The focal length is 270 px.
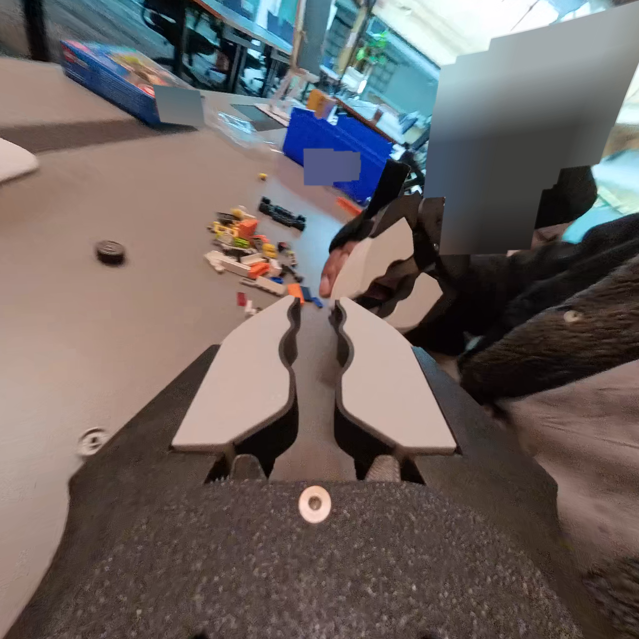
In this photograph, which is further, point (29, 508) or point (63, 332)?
point (63, 332)

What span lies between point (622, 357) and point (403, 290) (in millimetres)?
187

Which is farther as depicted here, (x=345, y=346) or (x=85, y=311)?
(x=85, y=311)

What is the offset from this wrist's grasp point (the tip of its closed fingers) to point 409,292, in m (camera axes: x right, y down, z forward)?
(0.067, -0.010, 0.053)

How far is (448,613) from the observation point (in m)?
0.038

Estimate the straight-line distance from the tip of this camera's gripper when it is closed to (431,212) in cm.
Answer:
13.7

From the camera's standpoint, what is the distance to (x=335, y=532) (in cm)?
4.5

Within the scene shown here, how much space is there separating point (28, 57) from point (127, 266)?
286.5 centimetres

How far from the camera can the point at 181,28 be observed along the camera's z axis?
231.2 centimetres

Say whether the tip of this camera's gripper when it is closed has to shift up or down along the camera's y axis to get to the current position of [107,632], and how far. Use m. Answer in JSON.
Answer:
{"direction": "down", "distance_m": 0.051}

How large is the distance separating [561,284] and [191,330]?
392mm

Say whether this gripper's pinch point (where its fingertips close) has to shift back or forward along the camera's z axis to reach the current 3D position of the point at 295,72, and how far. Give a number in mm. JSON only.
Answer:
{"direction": "forward", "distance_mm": 710}

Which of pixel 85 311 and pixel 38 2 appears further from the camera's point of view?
pixel 38 2

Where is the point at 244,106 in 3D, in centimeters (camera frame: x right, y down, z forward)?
(-24.5, -69.6, 87.4)

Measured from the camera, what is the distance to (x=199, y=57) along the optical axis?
4038mm

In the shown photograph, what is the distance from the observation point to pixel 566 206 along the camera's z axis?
0.522 feet

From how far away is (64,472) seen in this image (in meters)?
0.138

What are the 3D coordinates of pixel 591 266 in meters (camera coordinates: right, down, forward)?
(0.285, -0.056, 0.281)

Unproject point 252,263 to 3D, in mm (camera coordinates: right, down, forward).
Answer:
(-79, -66, 313)

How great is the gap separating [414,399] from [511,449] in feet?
0.077

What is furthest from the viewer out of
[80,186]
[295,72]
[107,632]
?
[295,72]

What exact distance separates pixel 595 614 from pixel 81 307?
0.272 meters

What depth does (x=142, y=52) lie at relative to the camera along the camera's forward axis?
3019mm

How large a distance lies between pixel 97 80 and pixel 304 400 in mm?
566

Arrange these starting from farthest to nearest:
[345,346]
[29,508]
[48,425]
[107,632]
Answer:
[48,425] → [29,508] → [345,346] → [107,632]

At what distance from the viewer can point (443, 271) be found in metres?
0.216

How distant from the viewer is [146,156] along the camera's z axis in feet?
1.211
